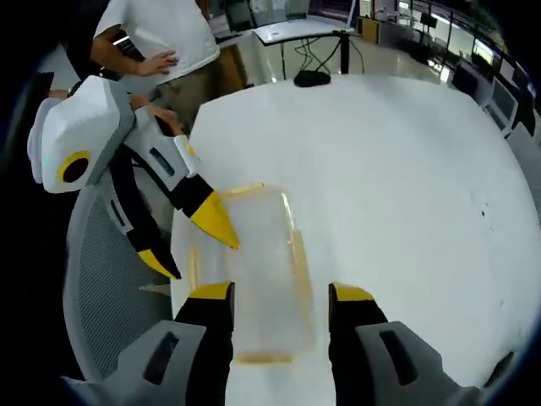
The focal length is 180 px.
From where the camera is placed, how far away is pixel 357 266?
198 mm

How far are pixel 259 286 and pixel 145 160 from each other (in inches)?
7.38

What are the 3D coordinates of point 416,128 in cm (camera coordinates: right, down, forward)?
(30.2, -16.8, 27.5)

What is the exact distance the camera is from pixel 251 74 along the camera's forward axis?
66.71 inches

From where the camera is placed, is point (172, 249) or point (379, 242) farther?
point (172, 249)

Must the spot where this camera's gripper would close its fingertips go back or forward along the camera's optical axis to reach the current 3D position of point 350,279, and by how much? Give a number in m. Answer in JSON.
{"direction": "forward", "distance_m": 0.065}

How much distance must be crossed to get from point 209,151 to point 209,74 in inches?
20.41

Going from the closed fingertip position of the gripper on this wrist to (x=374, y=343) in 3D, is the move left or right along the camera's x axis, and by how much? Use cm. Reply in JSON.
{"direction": "right", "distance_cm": 2.2}

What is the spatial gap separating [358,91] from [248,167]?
0.343 meters

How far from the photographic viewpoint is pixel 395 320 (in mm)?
154

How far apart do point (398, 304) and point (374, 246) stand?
88 mm

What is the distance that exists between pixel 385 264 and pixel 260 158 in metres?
0.251

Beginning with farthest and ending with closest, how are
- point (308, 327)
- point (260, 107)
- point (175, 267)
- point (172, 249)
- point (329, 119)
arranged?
point (260, 107) > point (329, 119) > point (172, 249) > point (308, 327) > point (175, 267)

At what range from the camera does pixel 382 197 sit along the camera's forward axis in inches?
9.01

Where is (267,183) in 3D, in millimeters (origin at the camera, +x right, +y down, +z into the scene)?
(-15, -34, 273)

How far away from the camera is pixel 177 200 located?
0.110 meters

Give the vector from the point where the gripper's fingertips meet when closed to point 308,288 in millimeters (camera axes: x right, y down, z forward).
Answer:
(26, 44, 71)

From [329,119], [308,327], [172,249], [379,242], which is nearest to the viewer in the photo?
[308,327]

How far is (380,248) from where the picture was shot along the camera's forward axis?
7.90 inches

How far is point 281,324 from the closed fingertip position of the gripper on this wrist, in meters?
0.105

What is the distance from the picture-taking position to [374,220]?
218 millimetres

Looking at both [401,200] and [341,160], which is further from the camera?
[341,160]

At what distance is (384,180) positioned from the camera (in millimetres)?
240

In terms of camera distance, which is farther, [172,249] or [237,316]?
[172,249]

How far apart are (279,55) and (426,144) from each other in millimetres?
2055

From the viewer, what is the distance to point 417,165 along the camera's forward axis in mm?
239

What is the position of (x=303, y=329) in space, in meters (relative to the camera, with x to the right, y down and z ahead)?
(0.031, 0.149, 0.177)
